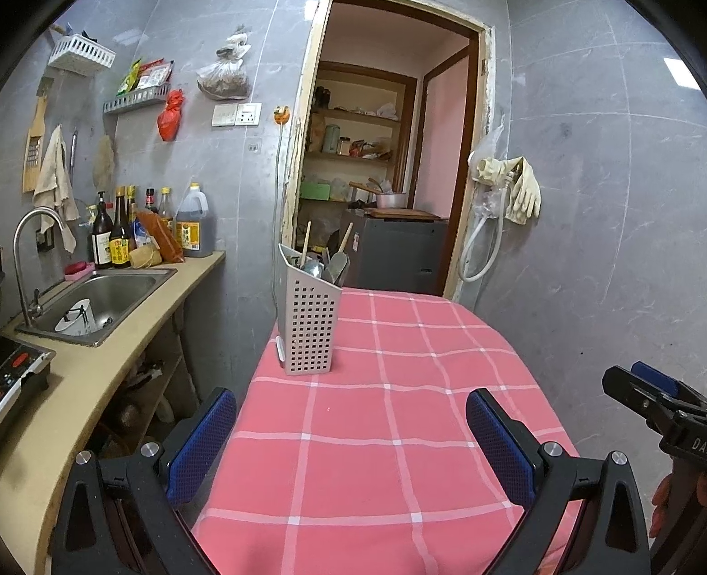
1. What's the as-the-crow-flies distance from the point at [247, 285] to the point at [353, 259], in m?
Estimated: 0.678 metres.
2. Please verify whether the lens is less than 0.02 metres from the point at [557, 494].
no
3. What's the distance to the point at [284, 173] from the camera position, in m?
0.882 metres or so.
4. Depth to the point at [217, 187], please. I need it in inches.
Its depth is about 33.2 inches.
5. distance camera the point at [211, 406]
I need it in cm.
Its depth is about 8.5 centimetres.
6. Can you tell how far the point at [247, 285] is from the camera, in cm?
The camera is 98.9 centimetres from the point at [247, 285].
